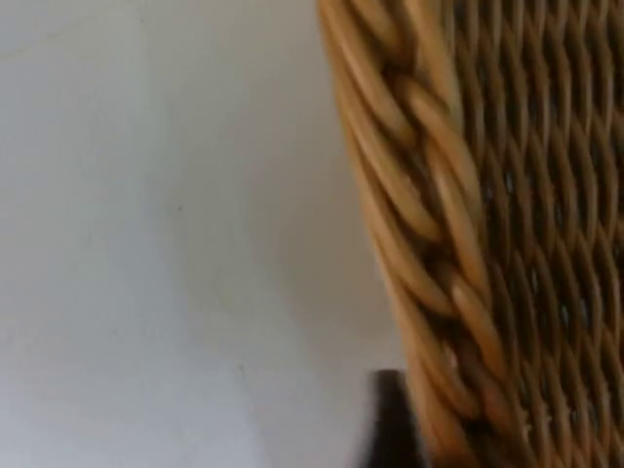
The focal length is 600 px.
In this picture, how far from the camera is the spot at column 326, row 285? I need it in cm.
About 15.3 cm
For this image, determine the depth of the spot at column 169, row 408. I need it in cm.
About 14.5 cm
Where along the depth axis is the spot at column 237, row 419, counting from the camera? I need it in cm.
About 15.0 cm
Say whether the spot at column 565, row 335 sits closer to the lens than the spot at column 60, row 98 does.
No
